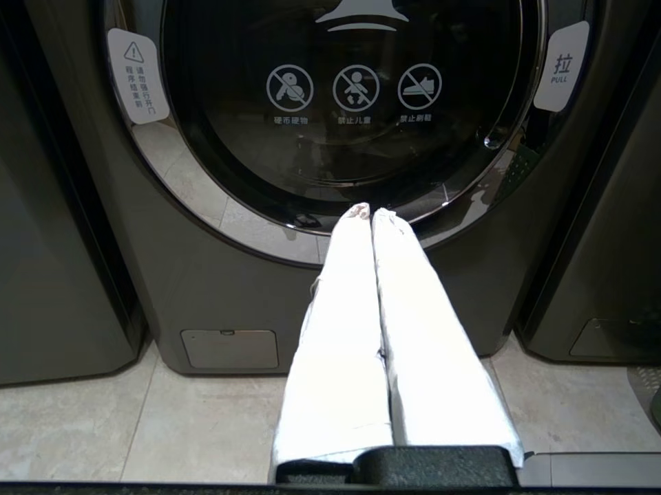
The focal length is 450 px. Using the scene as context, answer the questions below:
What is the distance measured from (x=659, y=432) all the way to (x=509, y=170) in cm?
58.8

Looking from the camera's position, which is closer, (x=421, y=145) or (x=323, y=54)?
(x=323, y=54)

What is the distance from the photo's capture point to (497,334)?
2.801 ft

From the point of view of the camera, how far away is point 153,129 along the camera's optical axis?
514 mm

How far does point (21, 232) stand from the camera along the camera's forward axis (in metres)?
0.622

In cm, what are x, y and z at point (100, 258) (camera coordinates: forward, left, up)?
(71.1, 36.2, -1.6)

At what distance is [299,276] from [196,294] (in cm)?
16.4

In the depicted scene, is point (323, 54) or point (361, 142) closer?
point (323, 54)

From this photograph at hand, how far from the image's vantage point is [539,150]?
1.916ft

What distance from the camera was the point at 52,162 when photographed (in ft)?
1.931

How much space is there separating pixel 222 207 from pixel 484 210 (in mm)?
358

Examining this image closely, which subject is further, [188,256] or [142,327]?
[142,327]

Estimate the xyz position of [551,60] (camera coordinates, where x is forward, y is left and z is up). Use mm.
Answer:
(506, -247, 210)

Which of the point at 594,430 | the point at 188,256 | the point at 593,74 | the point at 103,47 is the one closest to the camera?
the point at 103,47

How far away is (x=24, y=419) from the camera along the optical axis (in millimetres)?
795

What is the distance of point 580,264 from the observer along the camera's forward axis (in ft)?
2.403

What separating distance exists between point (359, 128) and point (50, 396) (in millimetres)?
747

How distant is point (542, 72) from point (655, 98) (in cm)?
16.4

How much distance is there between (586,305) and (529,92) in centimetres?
43.5

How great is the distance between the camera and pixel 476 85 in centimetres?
53.1

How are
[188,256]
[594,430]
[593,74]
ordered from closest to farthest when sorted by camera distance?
[593,74] < [188,256] < [594,430]

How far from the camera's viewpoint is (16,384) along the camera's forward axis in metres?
0.840

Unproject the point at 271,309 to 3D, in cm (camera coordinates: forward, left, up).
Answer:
(73.0, 9.5, -9.9)
